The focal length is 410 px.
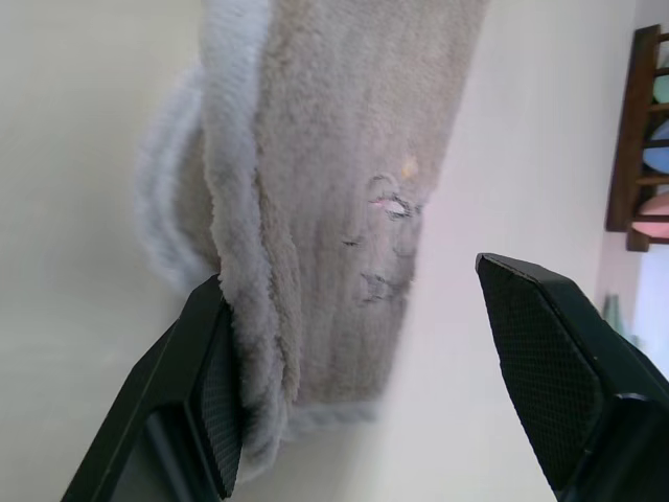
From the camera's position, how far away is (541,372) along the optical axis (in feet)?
0.238

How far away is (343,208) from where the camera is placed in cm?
11.9

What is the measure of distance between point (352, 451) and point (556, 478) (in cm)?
9.0

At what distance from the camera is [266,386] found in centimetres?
7.4

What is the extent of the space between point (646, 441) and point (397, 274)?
0.098m

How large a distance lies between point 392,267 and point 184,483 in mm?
102

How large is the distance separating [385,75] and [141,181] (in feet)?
0.265

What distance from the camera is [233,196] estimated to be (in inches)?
2.88

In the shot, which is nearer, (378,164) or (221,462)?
(221,462)

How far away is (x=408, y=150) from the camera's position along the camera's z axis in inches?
5.87

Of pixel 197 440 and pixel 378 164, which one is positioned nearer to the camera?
pixel 197 440

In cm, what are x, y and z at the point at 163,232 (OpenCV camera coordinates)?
(-3.6, -0.4, 8.8)

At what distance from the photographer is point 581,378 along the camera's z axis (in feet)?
0.204

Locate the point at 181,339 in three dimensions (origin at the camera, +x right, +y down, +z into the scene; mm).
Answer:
(-24, 14, 66)

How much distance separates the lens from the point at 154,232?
88mm

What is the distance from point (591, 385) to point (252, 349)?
5.3 centimetres

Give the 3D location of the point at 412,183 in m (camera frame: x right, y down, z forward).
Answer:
(0.031, -0.025, 0.155)

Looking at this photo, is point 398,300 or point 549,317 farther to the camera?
point 398,300

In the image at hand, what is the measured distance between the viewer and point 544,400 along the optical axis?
2.83 inches

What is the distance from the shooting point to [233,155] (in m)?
0.073

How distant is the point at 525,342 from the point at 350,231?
6.0 centimetres
